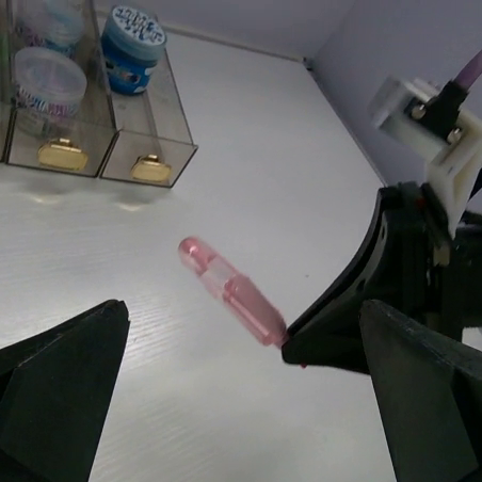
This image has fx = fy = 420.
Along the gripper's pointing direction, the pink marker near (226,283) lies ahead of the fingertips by 6.6 centimeters.
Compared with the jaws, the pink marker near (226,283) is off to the left.
